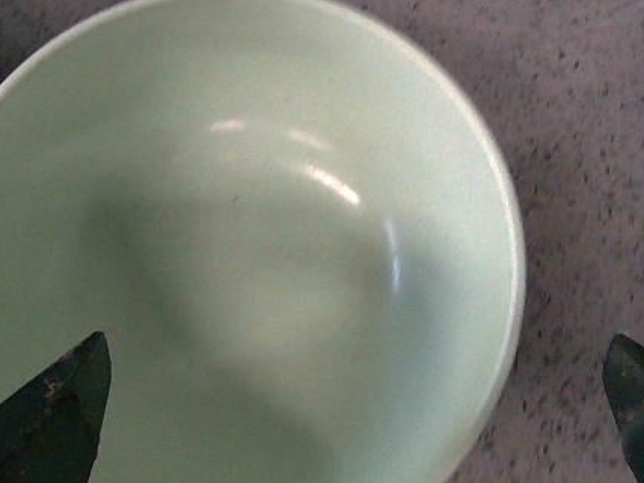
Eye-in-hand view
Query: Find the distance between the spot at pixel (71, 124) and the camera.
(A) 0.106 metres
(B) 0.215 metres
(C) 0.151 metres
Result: C
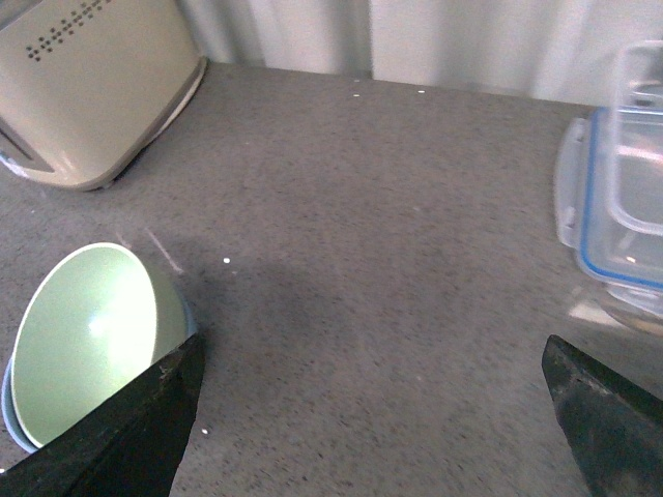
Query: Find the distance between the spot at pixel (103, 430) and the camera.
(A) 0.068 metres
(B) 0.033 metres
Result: A
